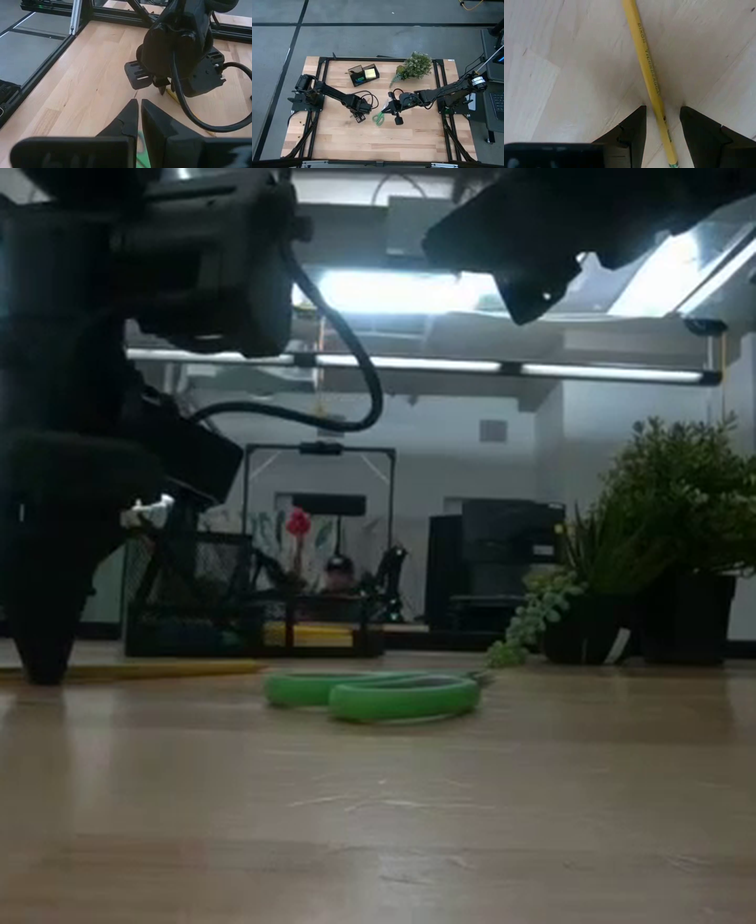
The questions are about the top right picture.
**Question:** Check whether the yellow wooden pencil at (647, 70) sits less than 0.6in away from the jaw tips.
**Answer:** no

